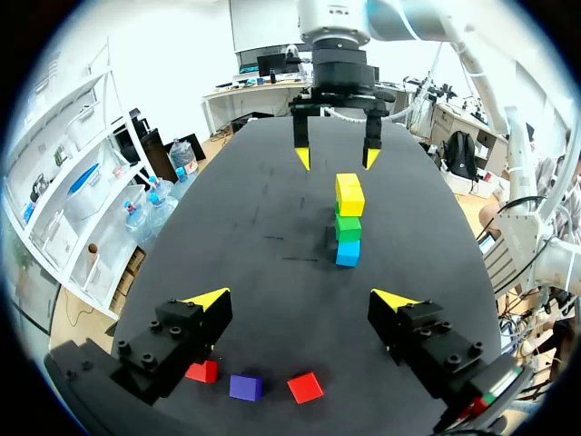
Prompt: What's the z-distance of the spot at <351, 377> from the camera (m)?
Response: The depth is 0.17 meters.

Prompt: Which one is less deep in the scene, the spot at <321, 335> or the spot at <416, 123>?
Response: The nearer one is the spot at <321, 335>.

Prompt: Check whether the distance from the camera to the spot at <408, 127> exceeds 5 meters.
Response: No.

